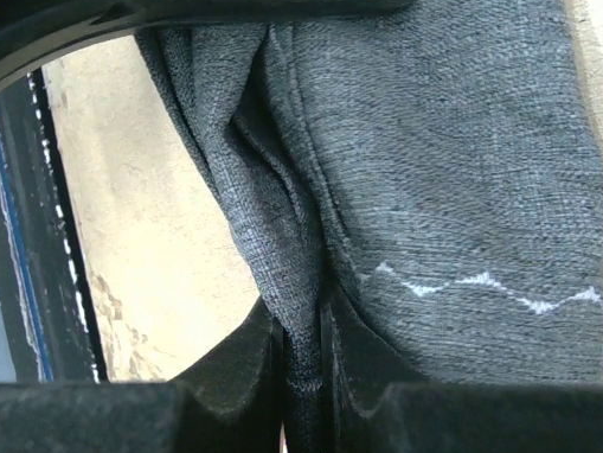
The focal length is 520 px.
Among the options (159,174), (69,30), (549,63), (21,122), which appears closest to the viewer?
(69,30)

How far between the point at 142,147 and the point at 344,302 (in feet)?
0.507

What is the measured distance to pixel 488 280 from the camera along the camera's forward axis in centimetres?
12.5

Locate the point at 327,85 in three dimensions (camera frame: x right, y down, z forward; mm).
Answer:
(7, -38, 139)

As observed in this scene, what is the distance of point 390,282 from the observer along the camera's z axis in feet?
0.442

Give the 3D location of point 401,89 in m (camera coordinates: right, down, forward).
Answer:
(0.026, -0.036, 0.136)

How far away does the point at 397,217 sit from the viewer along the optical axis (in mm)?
133

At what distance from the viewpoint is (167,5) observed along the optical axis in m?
0.100

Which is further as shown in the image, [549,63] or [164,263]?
[164,263]

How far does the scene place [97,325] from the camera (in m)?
0.291

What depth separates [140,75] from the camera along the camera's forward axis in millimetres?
233

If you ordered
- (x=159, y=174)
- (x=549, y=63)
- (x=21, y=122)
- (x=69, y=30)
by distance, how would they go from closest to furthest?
(x=69, y=30) < (x=549, y=63) < (x=159, y=174) < (x=21, y=122)

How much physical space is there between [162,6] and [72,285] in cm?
23.8

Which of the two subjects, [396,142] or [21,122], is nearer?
[396,142]

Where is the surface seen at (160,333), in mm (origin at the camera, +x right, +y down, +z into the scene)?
(-68, 52, 249)

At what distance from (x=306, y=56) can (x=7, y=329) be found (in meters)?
0.325

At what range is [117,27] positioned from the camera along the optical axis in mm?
104

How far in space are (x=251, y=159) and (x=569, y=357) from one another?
92mm

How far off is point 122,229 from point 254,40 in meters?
0.152

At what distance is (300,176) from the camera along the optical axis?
14.3 centimetres

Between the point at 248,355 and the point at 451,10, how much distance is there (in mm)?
98

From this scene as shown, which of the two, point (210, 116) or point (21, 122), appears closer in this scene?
point (210, 116)

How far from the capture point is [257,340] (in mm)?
97
